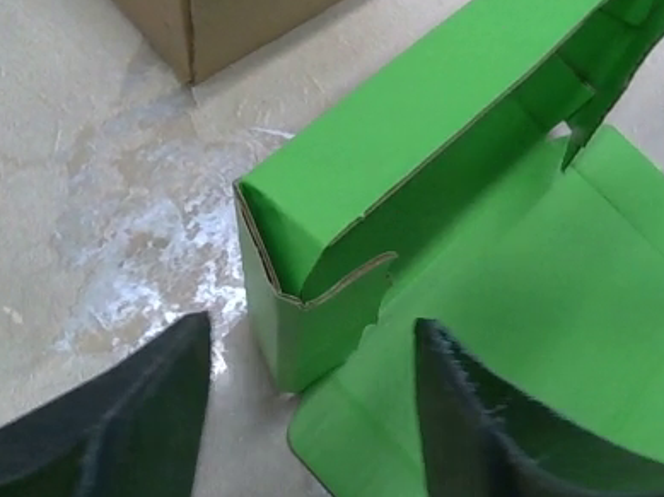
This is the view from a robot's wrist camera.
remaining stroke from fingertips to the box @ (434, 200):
7 cm.
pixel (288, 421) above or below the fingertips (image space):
Below.
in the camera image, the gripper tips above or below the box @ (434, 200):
Below.
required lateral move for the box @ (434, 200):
Right.
